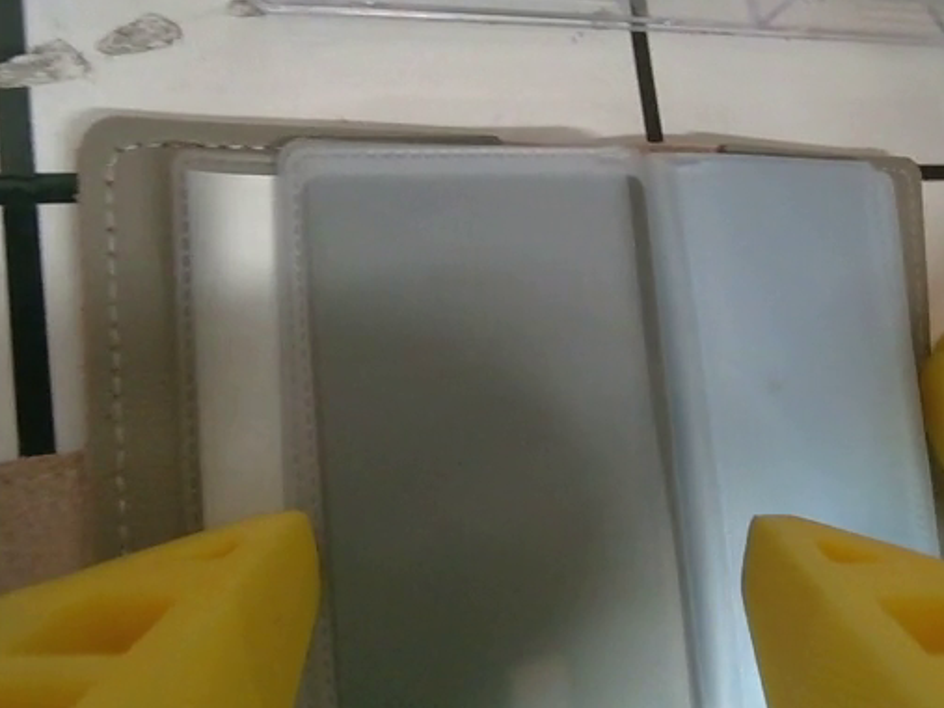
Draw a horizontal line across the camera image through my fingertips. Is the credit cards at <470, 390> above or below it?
Above.
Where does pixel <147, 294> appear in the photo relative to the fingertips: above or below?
Above.
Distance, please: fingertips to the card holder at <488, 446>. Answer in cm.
1.6 centimeters.
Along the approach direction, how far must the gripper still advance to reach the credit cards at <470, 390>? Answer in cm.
1.8 centimeters.
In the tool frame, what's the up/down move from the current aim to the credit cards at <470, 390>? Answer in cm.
1.2 centimeters up.
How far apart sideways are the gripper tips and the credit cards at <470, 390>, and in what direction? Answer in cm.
0.8 centimeters left.
